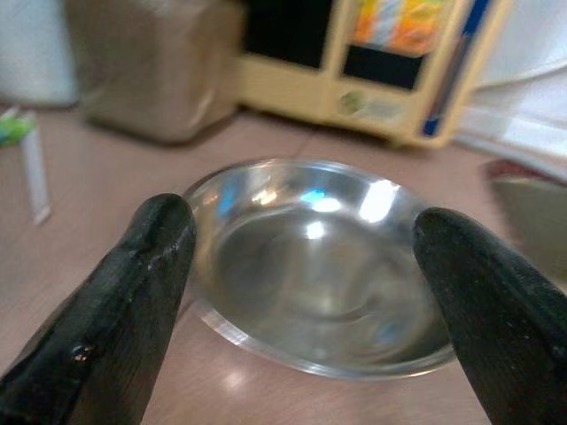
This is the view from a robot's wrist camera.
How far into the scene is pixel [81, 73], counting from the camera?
11.0 inches.
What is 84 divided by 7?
It's 12.
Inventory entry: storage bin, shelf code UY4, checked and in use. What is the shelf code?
The shelf code is UY4.
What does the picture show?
A blurry view of a shiny metal bowl between two dark gripper fingers, with a brown bag-like object and a yellowish boxy object behind it.
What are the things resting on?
They are on a smooth, pinkish-brown surface.
